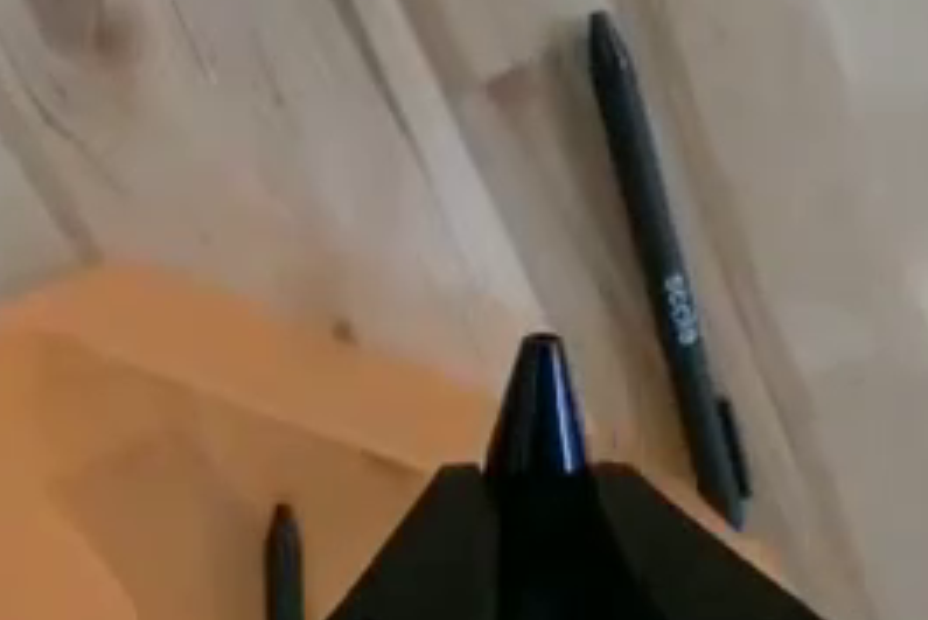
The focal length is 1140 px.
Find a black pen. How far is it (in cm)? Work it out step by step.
Location: (709, 422)
Edge pixels: (598, 11), (734, 523)
Size in pixels = √((734 - 598)² + (523 - 11)²) = 530 px
Actual size ≈ 13.7 cm
Distance = focal length · actual size / size in pixels = 1140 · 13.7 / 530 = 29.5 cm
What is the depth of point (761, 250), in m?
0.282
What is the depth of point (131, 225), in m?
0.270
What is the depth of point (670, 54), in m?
0.266
